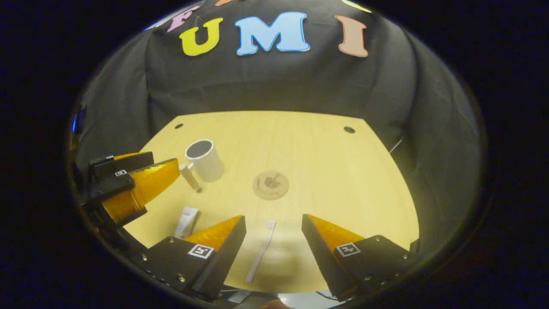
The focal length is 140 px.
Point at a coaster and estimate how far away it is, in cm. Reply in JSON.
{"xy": [271, 183], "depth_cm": 33.8}
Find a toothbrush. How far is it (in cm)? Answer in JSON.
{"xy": [271, 223], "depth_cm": 25.7}
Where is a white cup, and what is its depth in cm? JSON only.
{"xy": [197, 149], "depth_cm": 31.9}
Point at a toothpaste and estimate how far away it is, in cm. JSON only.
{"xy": [183, 228], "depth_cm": 21.1}
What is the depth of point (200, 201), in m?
0.293
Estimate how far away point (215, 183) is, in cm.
33.9
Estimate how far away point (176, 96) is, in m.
0.660
